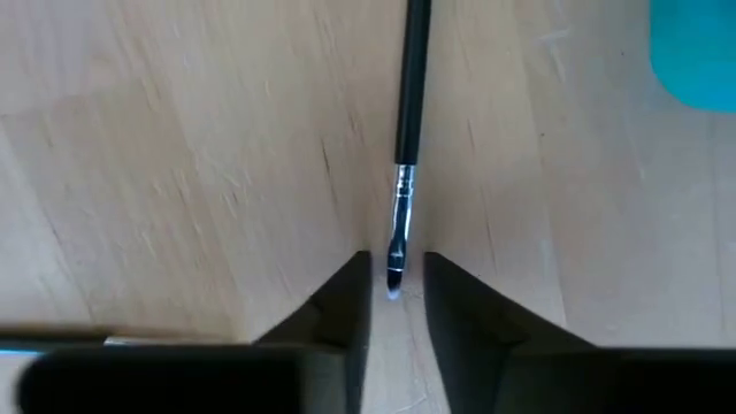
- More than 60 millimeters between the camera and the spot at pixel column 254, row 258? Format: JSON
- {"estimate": true}
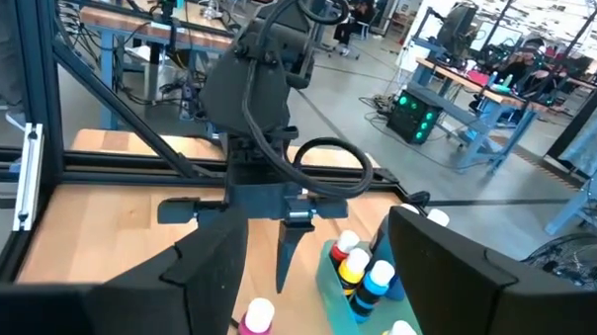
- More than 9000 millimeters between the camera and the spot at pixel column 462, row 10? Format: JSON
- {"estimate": false}
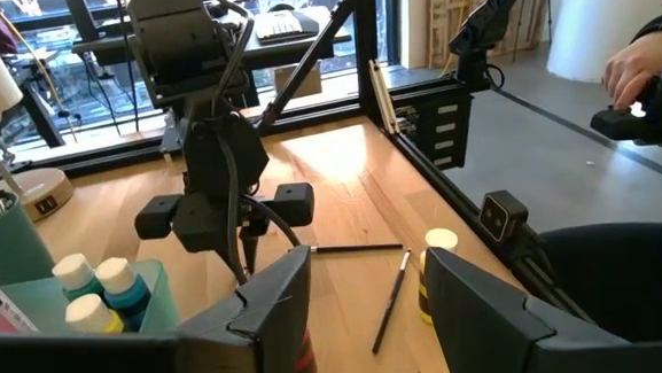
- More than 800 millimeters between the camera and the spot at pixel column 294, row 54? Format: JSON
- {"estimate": true}
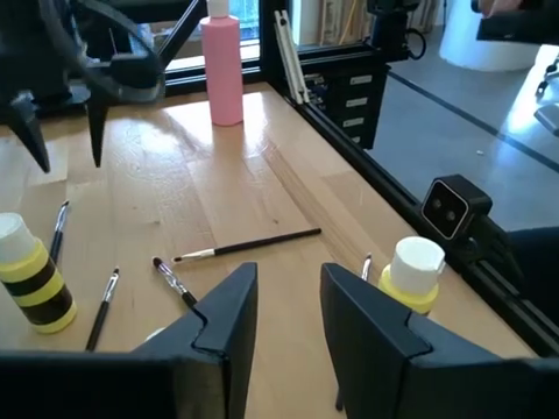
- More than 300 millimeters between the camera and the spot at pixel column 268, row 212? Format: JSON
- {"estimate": true}
